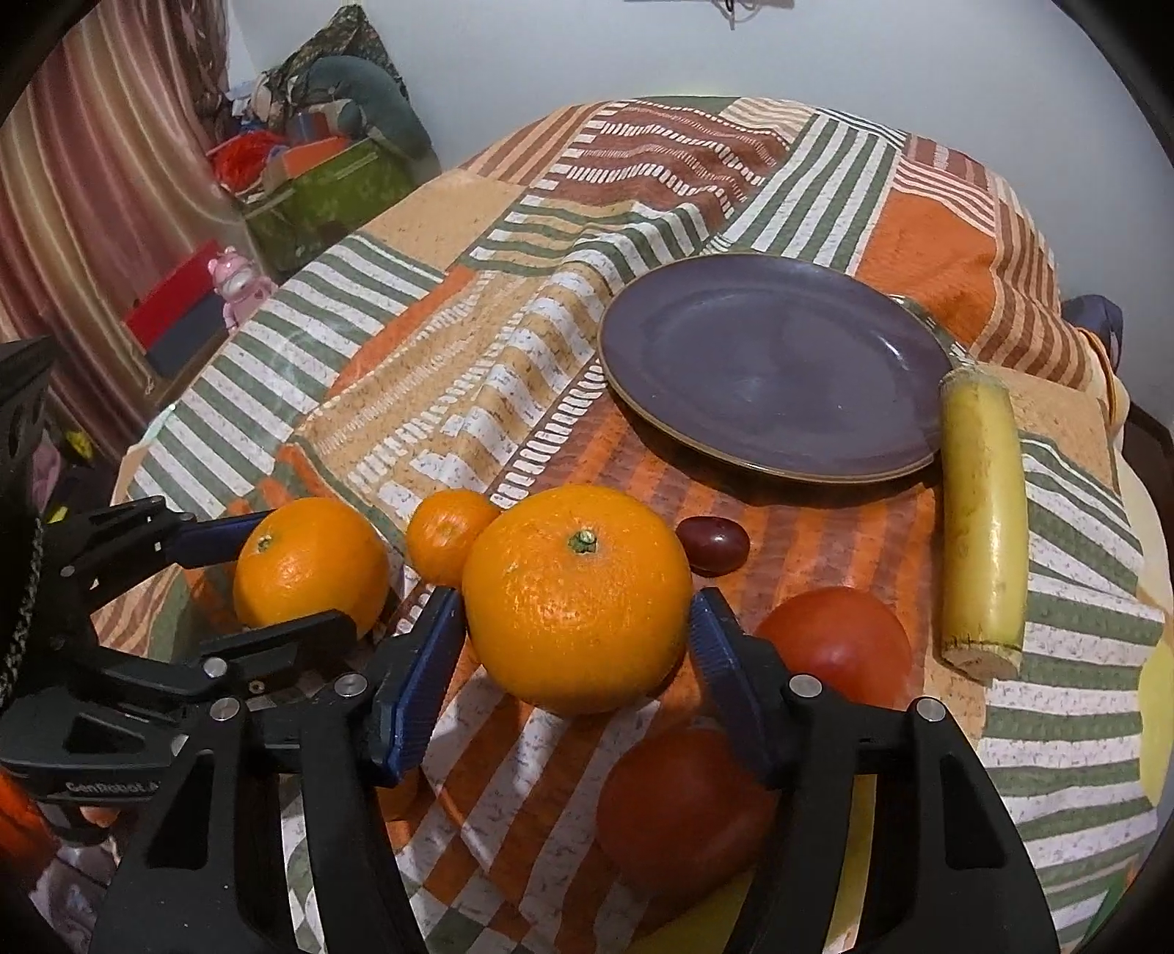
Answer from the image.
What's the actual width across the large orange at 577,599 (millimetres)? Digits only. 57
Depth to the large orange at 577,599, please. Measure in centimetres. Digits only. 10.0
